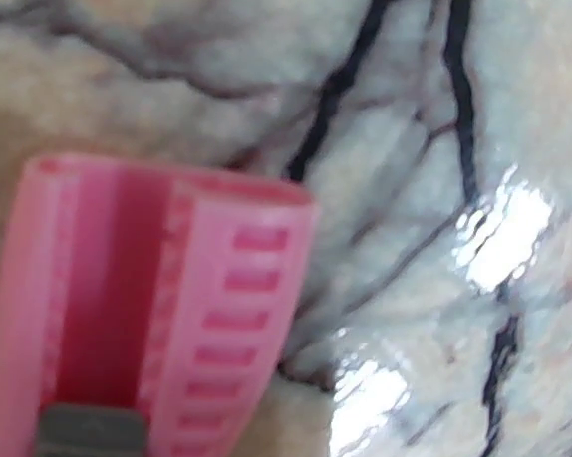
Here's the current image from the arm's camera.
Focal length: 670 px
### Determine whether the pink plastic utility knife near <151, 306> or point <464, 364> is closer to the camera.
In the comparison between the pink plastic utility knife near <151, 306> and point <464, 364>, the closer to the camera is the pink plastic utility knife near <151, 306>.

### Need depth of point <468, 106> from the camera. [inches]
The estimated depth of point <468, 106> from the camera is 3.4 in.

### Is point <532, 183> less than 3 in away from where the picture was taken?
Nope

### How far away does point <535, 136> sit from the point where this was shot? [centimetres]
Point <535, 136> has a depth from the camera of 9.1 cm.

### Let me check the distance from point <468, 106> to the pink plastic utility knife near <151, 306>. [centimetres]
The Euclidean distance from point <468, 106> to the pink plastic utility knife near <151, 306> measures 4.9 cm.

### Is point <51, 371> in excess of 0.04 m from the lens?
Yep

